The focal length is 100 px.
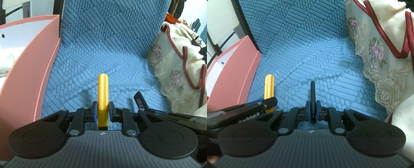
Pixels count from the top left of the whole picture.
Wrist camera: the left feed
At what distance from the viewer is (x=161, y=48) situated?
1.085 ft

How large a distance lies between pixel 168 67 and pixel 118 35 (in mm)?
213

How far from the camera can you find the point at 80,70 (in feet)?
0.96

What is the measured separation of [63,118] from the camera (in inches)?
3.10

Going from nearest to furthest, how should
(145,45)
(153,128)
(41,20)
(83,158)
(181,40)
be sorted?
(83,158), (153,128), (41,20), (181,40), (145,45)

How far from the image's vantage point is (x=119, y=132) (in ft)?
0.20

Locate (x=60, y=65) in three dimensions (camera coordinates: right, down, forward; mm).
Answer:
(-138, -57, 298)

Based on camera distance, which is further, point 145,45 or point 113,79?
point 145,45

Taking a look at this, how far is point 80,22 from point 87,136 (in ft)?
1.09

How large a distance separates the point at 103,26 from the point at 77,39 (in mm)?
112

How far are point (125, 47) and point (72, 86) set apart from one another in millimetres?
236

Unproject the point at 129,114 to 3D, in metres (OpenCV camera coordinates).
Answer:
(0.026, 0.030, 0.090)

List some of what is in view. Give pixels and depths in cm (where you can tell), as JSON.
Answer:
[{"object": "blue cushion", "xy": [116, 61], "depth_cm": 32.5}, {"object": "yellow handle", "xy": [103, 93]}, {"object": "pink box", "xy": [42, 65]}]

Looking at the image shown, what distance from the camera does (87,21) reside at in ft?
0.89

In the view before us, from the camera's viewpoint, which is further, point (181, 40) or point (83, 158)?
point (181, 40)

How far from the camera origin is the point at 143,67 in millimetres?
345

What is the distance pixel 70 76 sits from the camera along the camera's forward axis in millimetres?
275

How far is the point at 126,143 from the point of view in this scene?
0.166 ft
